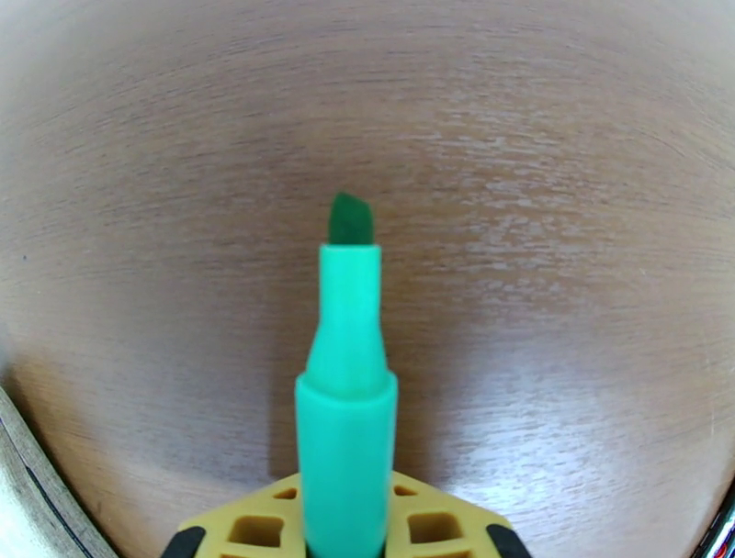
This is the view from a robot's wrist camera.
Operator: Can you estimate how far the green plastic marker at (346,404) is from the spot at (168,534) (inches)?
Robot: 4.5 in
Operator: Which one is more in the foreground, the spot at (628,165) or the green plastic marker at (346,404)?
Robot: the green plastic marker at (346,404)
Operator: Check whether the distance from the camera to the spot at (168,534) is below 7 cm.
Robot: no
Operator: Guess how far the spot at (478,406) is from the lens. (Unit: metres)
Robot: 0.092 m
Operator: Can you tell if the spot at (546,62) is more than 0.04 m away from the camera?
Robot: yes
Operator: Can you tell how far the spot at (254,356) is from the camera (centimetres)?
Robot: 9.5 cm
